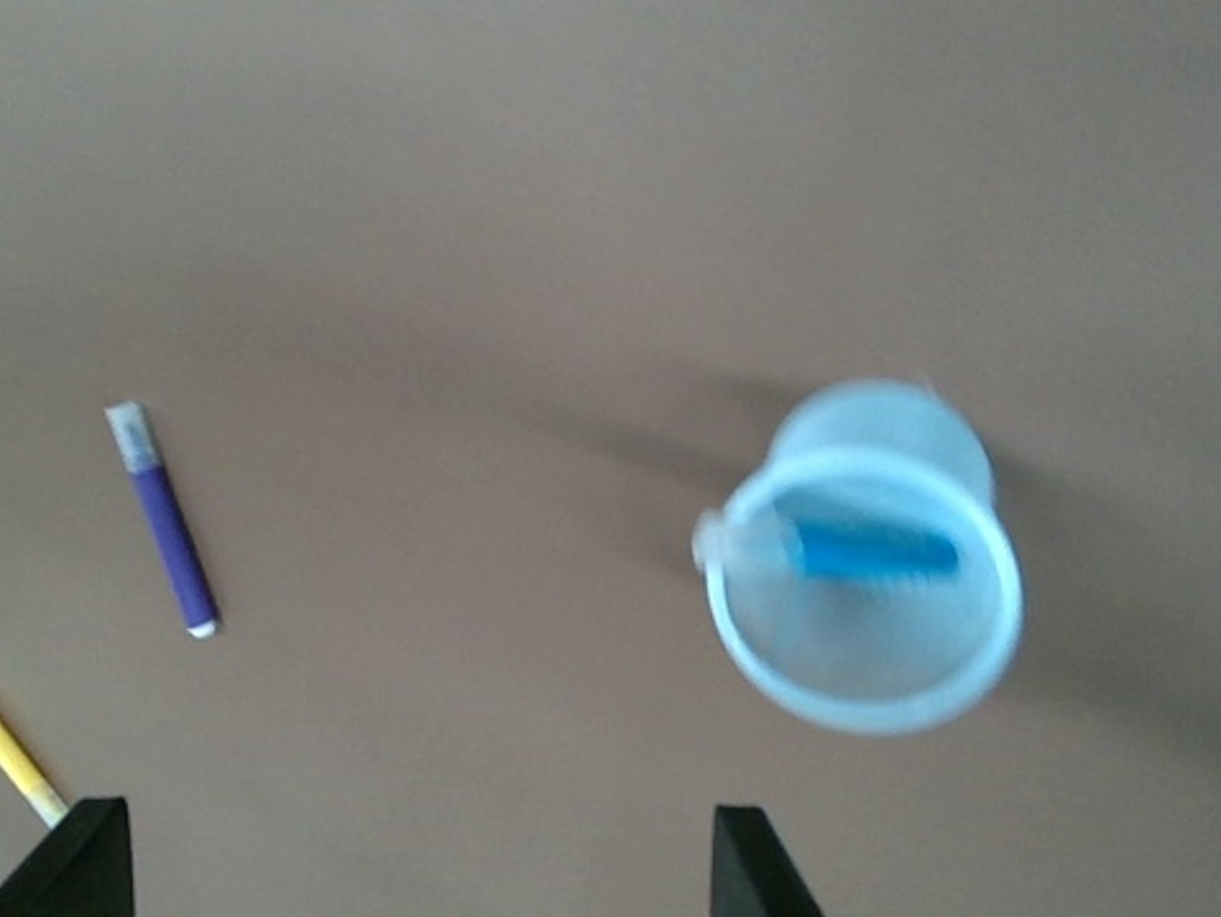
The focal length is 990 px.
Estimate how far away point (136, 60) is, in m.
0.454
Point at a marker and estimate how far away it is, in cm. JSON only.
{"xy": [128, 427], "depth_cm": 51.6}
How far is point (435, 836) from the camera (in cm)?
52.8
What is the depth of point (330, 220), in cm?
43.8
